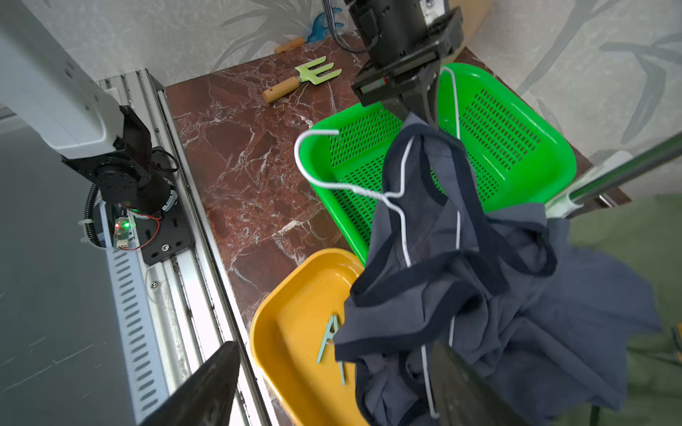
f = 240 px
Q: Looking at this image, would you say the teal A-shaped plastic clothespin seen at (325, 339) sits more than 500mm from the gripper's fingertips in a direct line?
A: nope
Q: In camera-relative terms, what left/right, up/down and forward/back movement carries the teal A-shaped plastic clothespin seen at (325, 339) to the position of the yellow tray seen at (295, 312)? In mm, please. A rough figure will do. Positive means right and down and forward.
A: [-44, -26, 19]
